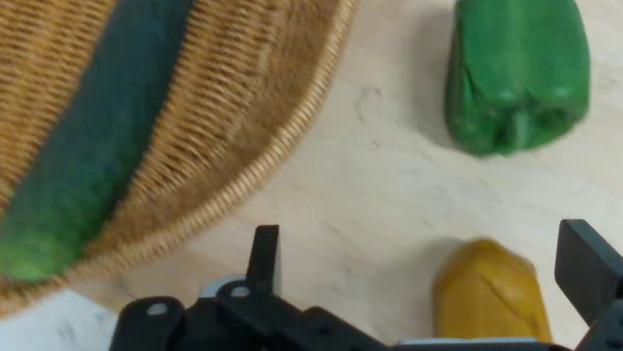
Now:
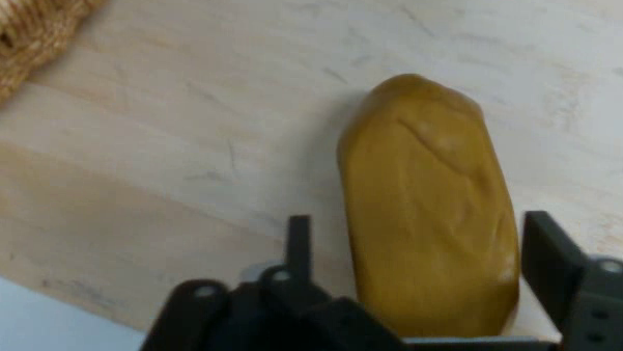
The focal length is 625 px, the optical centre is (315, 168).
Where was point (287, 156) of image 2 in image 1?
[389, 279]
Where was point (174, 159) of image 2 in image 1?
[309, 273]
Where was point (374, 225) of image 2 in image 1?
hidden
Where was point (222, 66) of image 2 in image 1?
[347, 209]
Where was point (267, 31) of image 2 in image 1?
[381, 187]
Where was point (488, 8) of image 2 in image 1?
[543, 185]
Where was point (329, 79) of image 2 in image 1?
[422, 226]
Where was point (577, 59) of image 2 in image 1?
[608, 231]
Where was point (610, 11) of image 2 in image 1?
out of view
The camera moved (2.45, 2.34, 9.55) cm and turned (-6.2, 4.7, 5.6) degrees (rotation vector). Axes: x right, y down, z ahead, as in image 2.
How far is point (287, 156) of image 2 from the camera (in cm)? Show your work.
Same point in image 1: (389, 279)
Lens distortion: small
Without the rotation = (389, 279) rotated by (6.2, -4.7, -5.6) degrees = (344, 205)
Shift in x = 344 - 287 = 57 px
Pixels from centre = 344 - 315 = 29 px
Depth = (focal length * move right - pixels from centre * move ahead) / shift = (625 * 2.45 - 29 * 9.55) / 57 = (1531.25 - 276.95) / 57 = 1254.3 / 57 = 22.0 cm
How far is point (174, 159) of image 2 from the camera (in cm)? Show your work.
Same point in image 1: (309, 273)
Lens distortion: small
Without the rotation = (309, 273) rotated by (6.2, -4.7, -5.6) degrees = (265, 207)
Shift in x = 265 - 174 = 91 px
Pixels from centre = 265 - 315 = -50 px
Depth = (focal length * move right - pixels from centre * move ahead) / shift = (625 * 2.45 - (-50) * 9.55) / 91 = (1531.25 - (-477.5)) / 91 = 2008.75 / 91 = 22.1 cm
